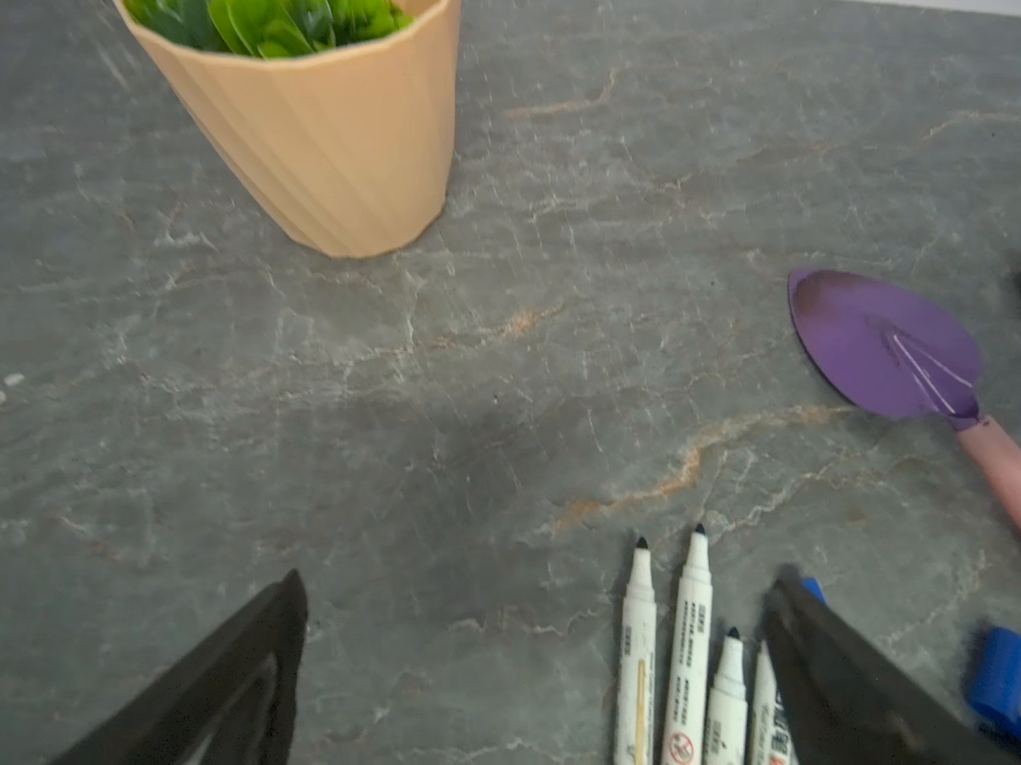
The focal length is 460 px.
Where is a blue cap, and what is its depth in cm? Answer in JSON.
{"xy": [1003, 666], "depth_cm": 19.3}
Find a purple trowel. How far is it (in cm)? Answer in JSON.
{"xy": [889, 347], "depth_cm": 24.3}
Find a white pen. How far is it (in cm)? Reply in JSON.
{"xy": [633, 732], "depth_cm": 17.5}
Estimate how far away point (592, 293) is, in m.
0.275
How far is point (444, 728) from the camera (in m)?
0.180
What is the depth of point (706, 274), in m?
0.288
